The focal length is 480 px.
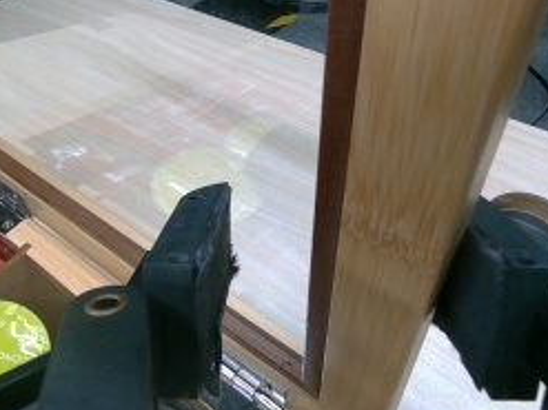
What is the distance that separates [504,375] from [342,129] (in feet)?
0.149

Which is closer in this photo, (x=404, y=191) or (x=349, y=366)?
(x=404, y=191)

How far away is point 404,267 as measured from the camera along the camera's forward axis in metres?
0.072

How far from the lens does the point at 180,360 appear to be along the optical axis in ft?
0.222

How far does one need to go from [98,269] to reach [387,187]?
0.149 metres

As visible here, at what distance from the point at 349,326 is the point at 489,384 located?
0.086ft

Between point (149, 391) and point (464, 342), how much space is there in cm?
5.1

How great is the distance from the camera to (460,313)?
0.078 m

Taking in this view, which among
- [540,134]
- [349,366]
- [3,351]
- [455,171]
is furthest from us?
[540,134]

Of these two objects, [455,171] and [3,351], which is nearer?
[455,171]

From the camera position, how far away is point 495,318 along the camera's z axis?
0.069 meters

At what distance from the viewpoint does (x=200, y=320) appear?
0.224 ft

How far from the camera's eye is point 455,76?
0.050m

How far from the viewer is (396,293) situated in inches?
3.04

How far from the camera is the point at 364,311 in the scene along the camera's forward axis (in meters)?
0.085

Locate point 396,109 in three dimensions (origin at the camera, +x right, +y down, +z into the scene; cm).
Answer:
(1.4, -1.1, 5.6)

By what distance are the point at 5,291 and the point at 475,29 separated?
0.200 metres

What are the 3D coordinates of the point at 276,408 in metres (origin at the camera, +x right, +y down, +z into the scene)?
(0.001, 0.062, 0.149)

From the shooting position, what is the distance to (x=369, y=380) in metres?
0.099

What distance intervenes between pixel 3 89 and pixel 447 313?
0.181m

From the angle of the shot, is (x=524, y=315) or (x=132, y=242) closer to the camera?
(x=524, y=315)

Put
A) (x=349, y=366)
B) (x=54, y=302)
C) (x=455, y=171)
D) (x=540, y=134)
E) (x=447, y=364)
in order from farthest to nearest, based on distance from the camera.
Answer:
(x=540, y=134)
(x=447, y=364)
(x=54, y=302)
(x=349, y=366)
(x=455, y=171)

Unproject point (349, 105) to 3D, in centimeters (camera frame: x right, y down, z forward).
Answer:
(0.9, -1.2, 5.9)
